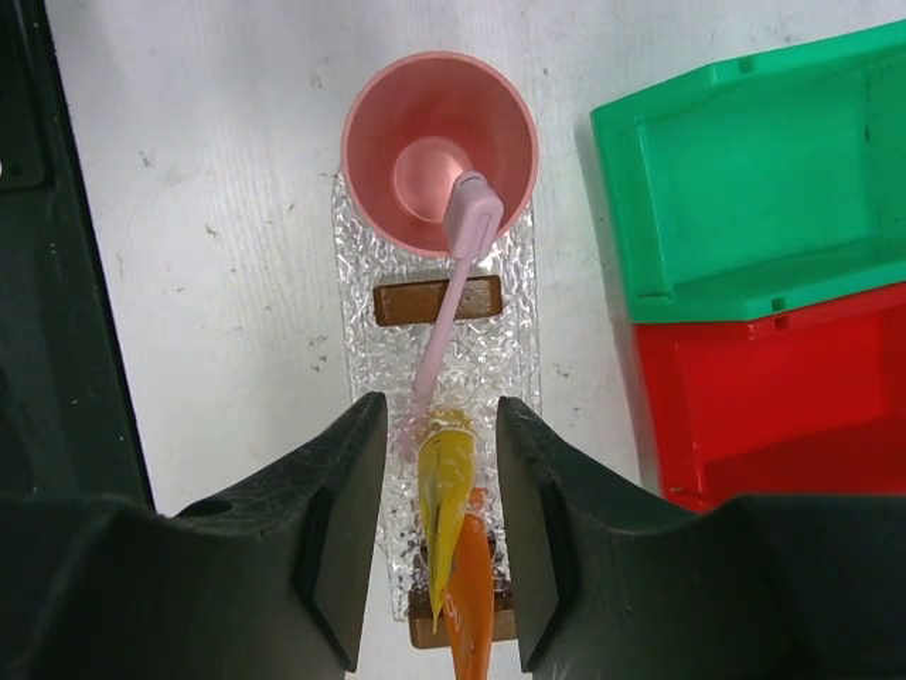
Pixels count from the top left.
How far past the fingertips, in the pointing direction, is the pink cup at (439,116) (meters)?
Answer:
Looking down the gripper's axis, the fingertips are behind the pink cup at (439,116) by 0.199m.
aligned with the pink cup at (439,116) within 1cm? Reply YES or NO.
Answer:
NO
